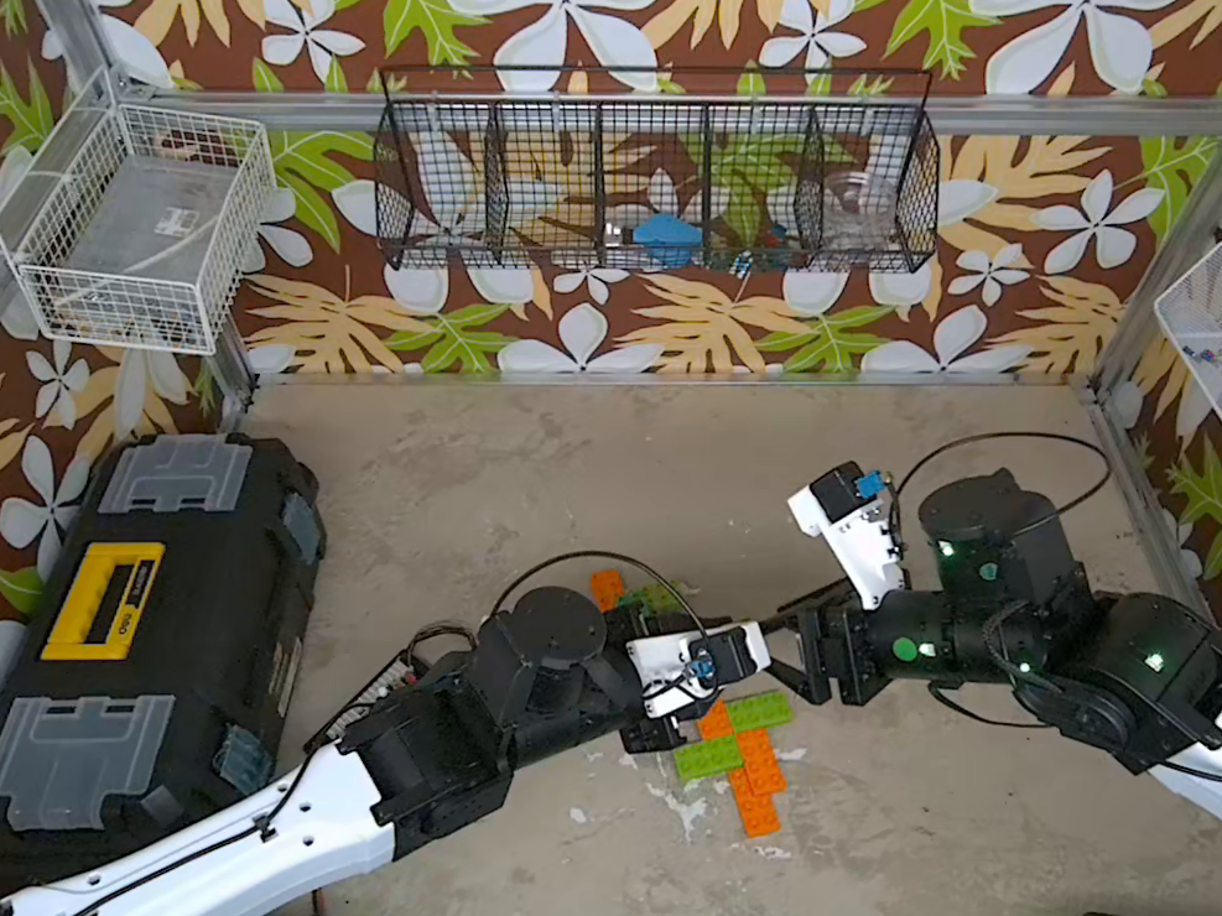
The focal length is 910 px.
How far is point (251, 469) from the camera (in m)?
0.91
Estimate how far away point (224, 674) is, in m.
0.78
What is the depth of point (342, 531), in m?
1.08
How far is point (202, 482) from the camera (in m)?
0.90
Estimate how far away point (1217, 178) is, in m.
1.01
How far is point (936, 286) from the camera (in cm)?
116.1
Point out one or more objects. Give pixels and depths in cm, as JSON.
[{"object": "black yellow toolbox", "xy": [147, 699], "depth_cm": 74.4}, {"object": "white wire basket", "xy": [130, 228], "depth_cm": 86.8}, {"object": "black wire basket", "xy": [785, 170], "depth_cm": 98.8}]
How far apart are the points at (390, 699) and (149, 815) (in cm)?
29.4
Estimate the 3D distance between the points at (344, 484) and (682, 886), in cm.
61.5
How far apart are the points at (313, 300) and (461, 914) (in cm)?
75.7
